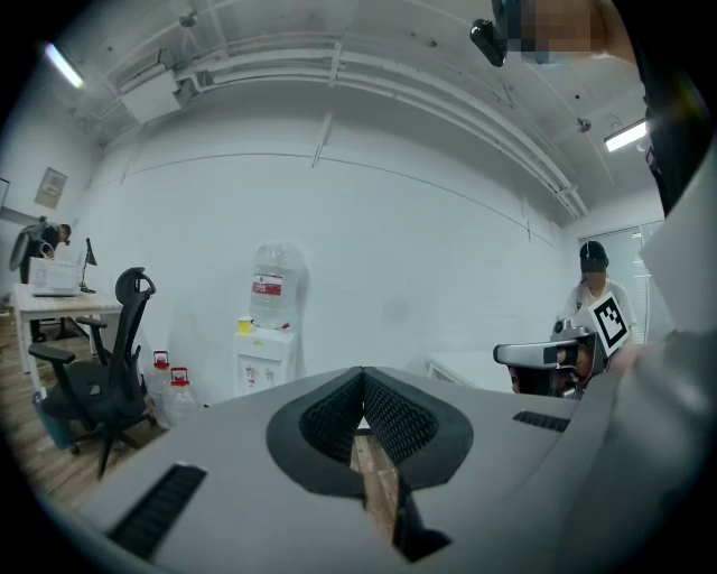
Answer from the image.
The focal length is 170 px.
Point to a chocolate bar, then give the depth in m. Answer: no chocolate bar in view
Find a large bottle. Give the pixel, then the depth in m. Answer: (271, 288), 0.81 m
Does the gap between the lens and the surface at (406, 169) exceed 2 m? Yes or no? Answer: no
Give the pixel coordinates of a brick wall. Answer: no brick wall in view
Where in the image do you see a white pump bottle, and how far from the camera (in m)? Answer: no white pump bottle visible
